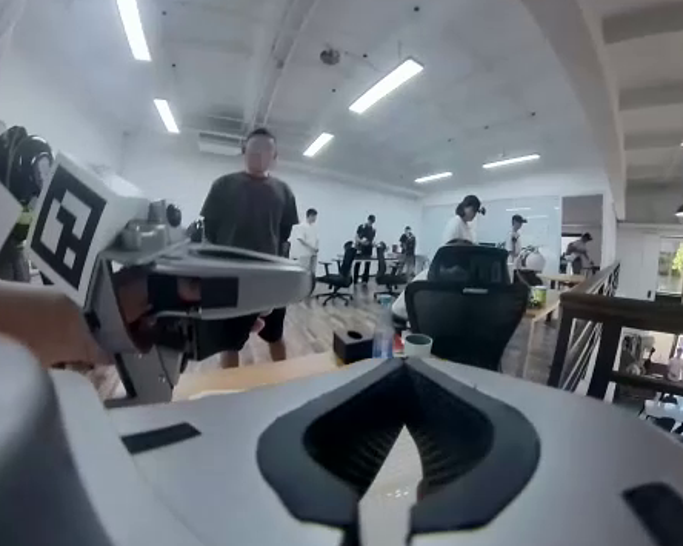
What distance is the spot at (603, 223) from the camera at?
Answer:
2.34 metres.
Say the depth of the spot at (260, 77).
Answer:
2.70 metres.
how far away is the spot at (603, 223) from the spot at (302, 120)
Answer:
6.07 metres.
